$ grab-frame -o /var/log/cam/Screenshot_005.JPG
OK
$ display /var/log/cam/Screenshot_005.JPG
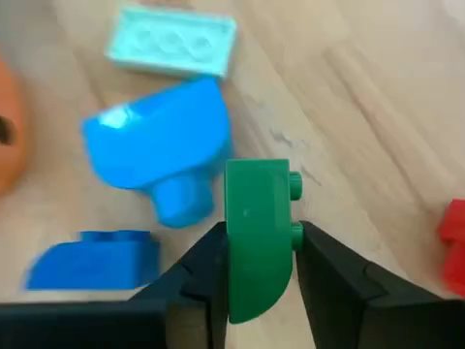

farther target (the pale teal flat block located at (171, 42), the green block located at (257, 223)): The pale teal flat block.
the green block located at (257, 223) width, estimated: 2.2 centimeters.
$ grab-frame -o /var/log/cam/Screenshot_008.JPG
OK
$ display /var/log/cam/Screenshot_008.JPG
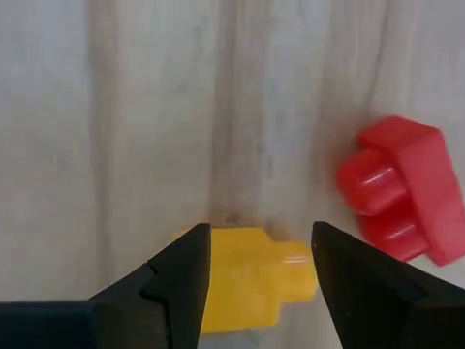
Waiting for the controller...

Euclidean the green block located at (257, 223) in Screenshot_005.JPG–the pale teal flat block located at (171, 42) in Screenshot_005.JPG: 11.8 centimeters.
